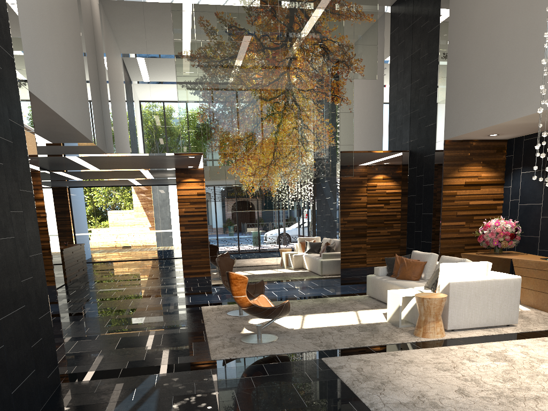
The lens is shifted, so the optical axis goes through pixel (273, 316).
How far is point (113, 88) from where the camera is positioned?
8.51m

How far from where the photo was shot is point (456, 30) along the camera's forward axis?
786 centimetres

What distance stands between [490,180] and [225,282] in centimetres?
552

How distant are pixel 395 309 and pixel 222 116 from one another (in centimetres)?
461

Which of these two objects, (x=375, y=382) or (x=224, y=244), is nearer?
(x=375, y=382)

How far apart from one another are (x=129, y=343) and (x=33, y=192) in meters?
2.34

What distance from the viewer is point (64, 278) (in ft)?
39.6

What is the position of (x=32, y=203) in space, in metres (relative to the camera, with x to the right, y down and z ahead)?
(-2.19, -1.02, 4.19)

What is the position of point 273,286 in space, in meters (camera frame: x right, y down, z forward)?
(-0.02, -0.65, 9.85)

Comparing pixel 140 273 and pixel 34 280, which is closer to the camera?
pixel 34 280

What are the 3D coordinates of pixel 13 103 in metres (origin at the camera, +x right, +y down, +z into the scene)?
(-2.20, -1.80, 3.90)

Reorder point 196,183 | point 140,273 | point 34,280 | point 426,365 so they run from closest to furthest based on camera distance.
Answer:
point 34,280 → point 426,365 → point 196,183 → point 140,273

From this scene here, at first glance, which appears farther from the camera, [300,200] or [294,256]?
[294,256]

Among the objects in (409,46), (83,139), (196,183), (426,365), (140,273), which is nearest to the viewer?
(426,365)

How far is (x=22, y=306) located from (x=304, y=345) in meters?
3.09

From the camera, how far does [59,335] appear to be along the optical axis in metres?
4.71

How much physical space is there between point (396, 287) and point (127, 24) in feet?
22.1

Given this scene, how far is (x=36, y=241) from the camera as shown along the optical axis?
423cm

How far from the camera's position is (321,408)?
12.6 ft

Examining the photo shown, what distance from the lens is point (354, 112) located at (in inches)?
371

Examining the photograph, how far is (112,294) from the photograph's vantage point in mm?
10005

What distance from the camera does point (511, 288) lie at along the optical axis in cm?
602

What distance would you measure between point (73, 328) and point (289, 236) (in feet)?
15.4
